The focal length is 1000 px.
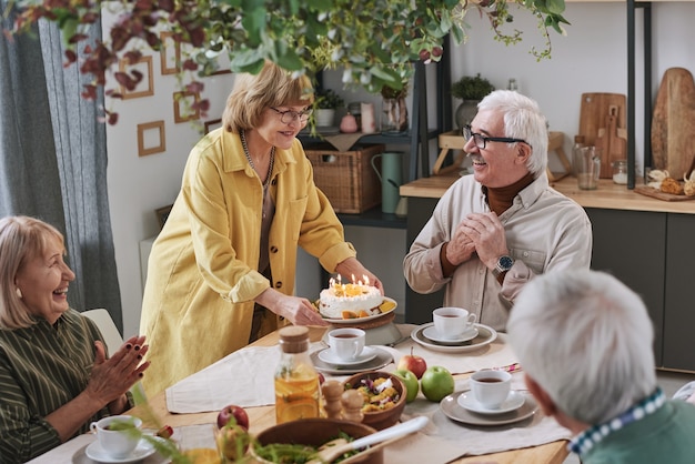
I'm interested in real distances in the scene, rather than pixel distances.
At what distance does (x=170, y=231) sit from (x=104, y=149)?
1265 millimetres

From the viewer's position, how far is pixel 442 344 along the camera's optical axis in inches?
104

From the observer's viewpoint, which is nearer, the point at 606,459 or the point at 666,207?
the point at 606,459

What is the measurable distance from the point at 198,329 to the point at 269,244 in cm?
32

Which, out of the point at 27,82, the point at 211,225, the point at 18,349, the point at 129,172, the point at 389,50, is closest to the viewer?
the point at 389,50

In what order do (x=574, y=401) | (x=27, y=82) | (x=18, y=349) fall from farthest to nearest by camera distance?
(x=27, y=82) > (x=18, y=349) > (x=574, y=401)

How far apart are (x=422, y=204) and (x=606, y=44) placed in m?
1.16

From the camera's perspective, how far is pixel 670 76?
451 cm

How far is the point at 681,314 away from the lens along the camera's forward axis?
168 inches

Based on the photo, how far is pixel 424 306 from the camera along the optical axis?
457 cm

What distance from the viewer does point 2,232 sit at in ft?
7.51

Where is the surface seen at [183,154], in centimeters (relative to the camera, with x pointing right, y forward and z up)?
(-79, 483, 37)

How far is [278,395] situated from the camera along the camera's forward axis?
6.68ft

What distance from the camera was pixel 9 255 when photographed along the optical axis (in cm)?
227

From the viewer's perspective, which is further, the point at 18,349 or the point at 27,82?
the point at 27,82

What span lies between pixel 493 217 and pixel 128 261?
2.14 metres

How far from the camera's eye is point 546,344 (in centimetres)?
140

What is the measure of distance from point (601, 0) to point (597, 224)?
979 mm

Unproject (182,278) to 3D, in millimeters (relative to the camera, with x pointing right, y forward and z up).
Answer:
(-488, 2953, -136)

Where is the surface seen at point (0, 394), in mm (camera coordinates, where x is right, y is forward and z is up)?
(-739, 2127, -347)

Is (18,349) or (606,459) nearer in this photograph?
(606,459)

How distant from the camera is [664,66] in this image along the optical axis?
4594 millimetres

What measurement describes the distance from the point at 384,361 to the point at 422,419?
0.74 meters
